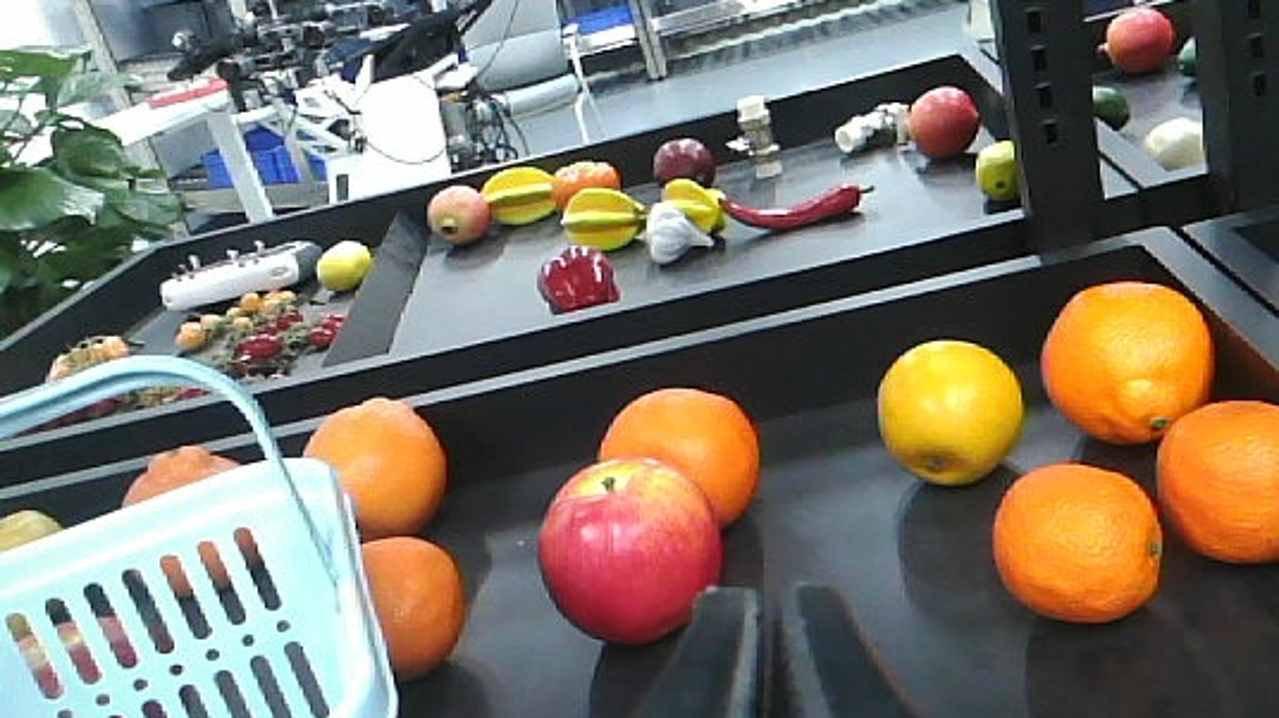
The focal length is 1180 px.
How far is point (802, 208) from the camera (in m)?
1.259
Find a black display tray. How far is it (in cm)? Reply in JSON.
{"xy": [1275, 690], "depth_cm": 48.7}
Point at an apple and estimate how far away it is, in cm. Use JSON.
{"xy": [628, 547], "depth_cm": 59.3}
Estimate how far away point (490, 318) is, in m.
1.239
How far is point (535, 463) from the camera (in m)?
0.865
